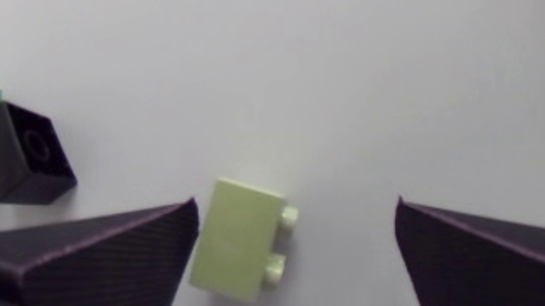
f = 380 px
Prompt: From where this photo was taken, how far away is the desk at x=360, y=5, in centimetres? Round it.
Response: 14

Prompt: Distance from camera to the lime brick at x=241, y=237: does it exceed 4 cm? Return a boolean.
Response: True

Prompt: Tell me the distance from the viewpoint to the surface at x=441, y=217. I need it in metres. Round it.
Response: 0.09

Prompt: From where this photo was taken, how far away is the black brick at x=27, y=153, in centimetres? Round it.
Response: 11

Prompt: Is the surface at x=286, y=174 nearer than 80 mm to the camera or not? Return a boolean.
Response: False

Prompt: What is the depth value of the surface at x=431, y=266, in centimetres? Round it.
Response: 9

